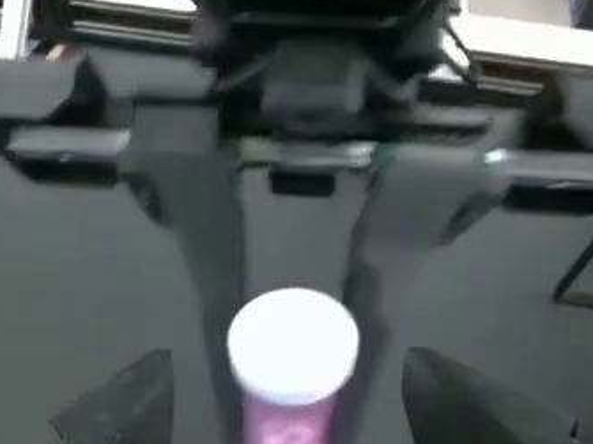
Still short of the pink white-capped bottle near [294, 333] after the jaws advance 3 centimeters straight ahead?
No
